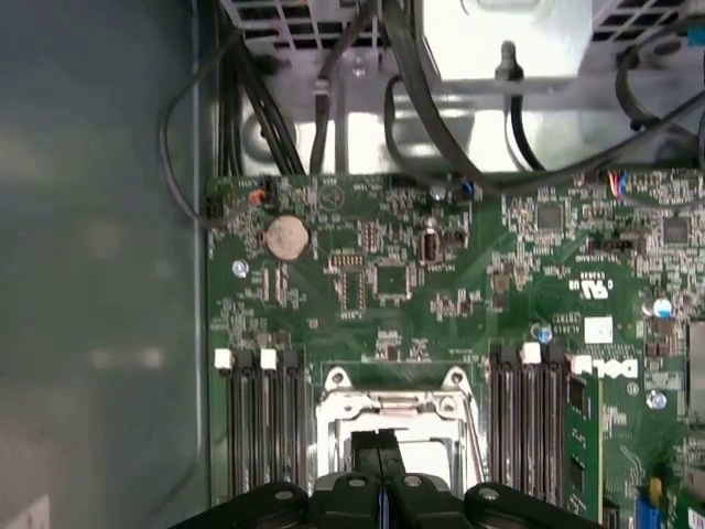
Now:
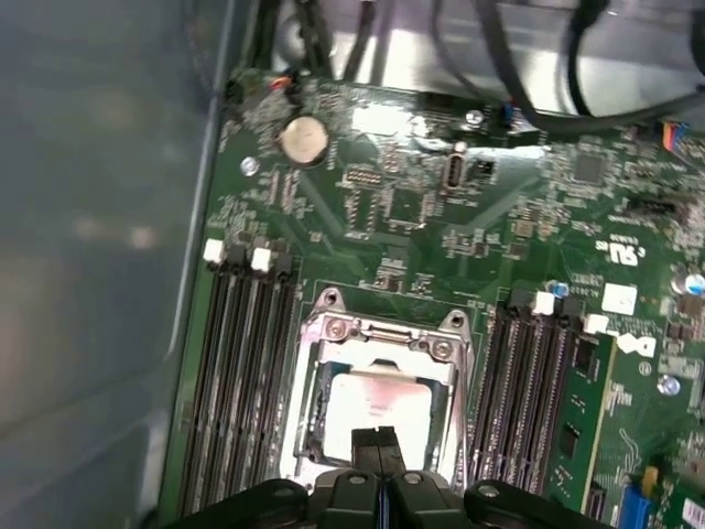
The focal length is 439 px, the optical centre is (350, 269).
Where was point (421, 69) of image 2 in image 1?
[382, 148]
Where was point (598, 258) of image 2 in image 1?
[573, 297]
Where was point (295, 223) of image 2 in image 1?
[292, 313]
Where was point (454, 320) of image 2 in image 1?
[453, 376]
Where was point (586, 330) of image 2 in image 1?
[573, 370]
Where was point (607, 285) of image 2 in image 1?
[585, 320]
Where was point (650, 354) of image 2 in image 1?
[635, 374]
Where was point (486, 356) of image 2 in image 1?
[488, 404]
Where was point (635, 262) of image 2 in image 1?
[606, 295]
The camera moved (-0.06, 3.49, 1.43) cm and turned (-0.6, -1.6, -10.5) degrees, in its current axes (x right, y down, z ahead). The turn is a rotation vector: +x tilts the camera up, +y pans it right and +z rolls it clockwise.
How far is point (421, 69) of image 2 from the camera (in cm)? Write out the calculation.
In image 1: (382, 148)
Lens distortion: small
Corrected for the turn = (382, 148) rotated by (0.6, 1.6, 10.5) degrees = (416, 152)
Parallax in y = 152 - 69 = 83 px
Pixels from centre = 152 - 269 = -117 px
Depth = (focal length * move down - pixels from centre * move ahead) / parallax = (439 * 3.49 - (-117) * 1.43) / 83 = (1532.11 - (-167.31)) / 83 = 1699.42 / 83 = 20.5 cm
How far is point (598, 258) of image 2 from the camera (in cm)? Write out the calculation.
In image 1: (573, 297)
Lens distortion: small
Corrected for the turn = (573, 297) rotated by (0.6, 1.6, 10.5) degrees = (580, 335)
Parallax in y = 335 - 258 = 77 px
Pixels from centre = 335 - 269 = 66 px
Depth = (focal length * move down - pixels from centre * move ahead) / parallax = (439 * 3.49 - 66 * 1.43) / 77 = (1532.11 - 94.38) / 77 = 1437.73 / 77 = 18.7 cm
